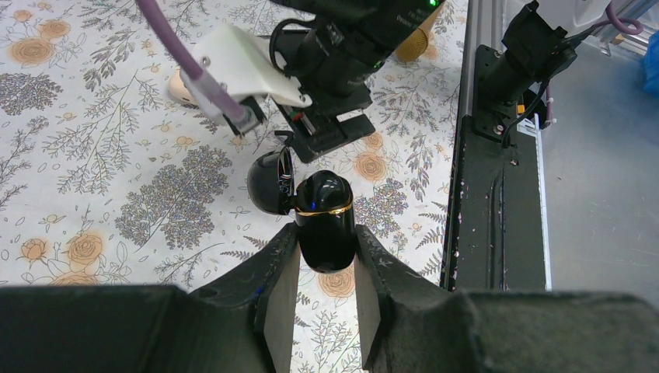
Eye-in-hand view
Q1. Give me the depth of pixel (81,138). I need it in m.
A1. Looks like 0.346 m.

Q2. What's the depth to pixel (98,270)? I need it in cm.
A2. 29.8 cm or so.

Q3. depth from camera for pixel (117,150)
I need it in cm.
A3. Depth: 35.0 cm.

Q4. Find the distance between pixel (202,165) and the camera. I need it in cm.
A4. Looks like 36.6 cm.

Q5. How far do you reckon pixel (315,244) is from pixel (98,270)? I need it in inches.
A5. It's about 10.8 in.

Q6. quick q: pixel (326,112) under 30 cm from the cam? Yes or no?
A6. Yes

